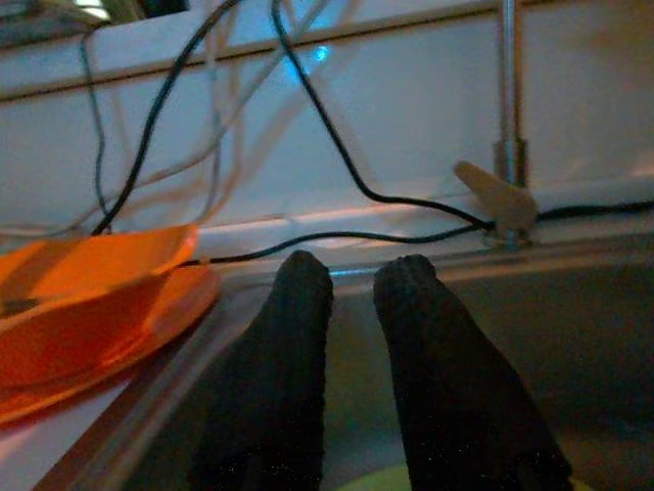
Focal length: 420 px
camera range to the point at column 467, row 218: 379 millimetres.
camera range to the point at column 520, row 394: 62 millimetres.
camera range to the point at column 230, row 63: 367 millimetres.
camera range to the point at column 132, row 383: 237 millimetres.
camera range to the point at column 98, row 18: 368 millimetres.
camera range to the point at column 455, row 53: 357 millimetres.
